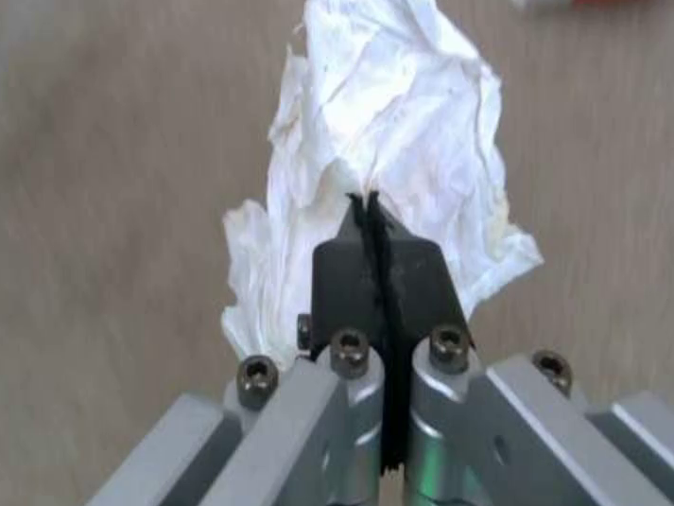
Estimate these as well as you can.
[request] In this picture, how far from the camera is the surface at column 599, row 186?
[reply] approx. 0.263 m
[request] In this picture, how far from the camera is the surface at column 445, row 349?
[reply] approx. 0.092 m
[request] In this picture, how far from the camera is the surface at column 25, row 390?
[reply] approx. 0.282 m
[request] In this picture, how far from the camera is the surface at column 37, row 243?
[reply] approx. 0.308 m
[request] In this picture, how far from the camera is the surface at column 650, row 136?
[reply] approx. 0.266 m
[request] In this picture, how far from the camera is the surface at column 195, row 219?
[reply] approx. 0.294 m
